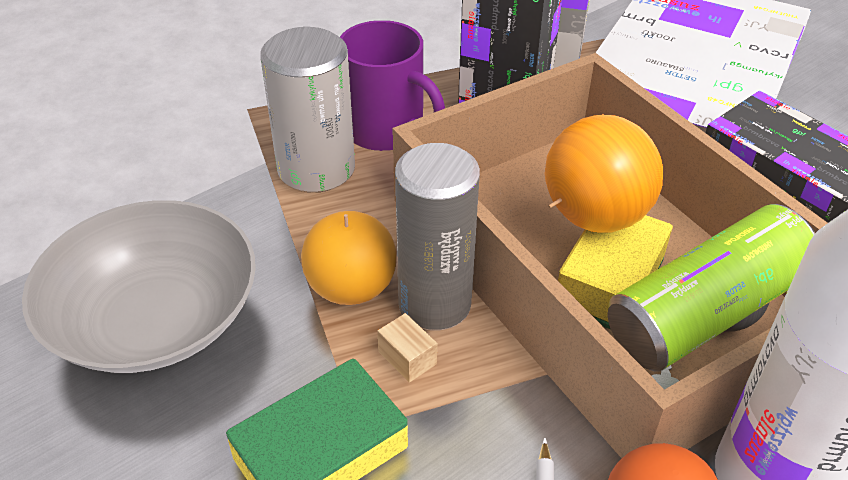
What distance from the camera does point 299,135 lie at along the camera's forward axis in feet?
2.24

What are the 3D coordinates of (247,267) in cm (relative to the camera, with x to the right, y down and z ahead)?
(-12.5, 1.9, 62.1)

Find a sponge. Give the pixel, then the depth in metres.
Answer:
(322, 430), 0.531 metres

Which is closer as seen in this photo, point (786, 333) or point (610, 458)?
point (786, 333)

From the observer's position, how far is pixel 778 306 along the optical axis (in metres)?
0.64

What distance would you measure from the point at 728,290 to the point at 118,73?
6.138ft

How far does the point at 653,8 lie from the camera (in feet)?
2.95

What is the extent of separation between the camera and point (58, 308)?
0.61 metres

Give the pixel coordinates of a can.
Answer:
(309, 107)

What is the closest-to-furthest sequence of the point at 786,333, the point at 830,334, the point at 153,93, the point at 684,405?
the point at 830,334 < the point at 786,333 < the point at 684,405 < the point at 153,93

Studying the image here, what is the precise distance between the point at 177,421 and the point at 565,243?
0.32 metres

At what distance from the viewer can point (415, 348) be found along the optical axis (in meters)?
0.58

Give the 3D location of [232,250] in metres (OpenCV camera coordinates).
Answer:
(-0.140, 0.008, 0.643)

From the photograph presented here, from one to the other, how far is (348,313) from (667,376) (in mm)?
227

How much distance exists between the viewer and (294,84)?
2.129 ft

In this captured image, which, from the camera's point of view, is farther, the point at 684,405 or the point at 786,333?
the point at 684,405

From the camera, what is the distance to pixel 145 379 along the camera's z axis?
596 mm

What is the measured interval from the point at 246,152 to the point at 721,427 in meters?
1.48

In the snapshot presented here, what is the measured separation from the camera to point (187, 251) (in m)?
0.66
